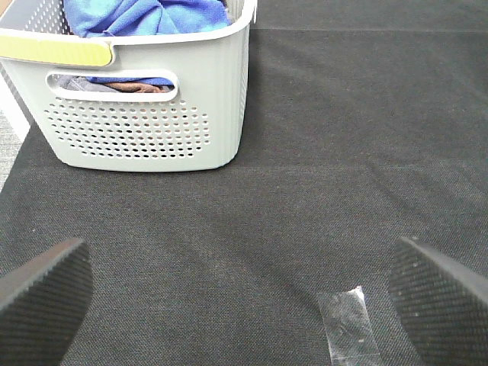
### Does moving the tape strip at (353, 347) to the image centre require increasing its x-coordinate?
no

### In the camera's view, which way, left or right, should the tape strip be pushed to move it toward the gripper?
left

